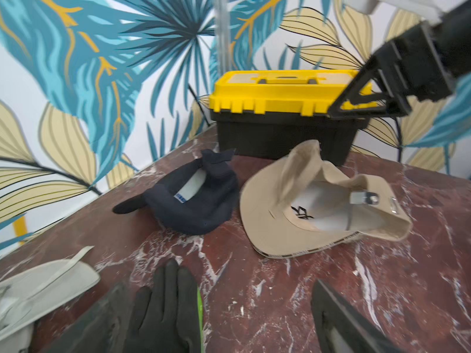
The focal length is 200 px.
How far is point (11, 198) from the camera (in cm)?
37.3
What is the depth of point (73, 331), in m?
0.065
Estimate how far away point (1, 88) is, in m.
0.326
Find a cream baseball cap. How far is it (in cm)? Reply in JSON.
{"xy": [307, 209], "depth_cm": 36.8}
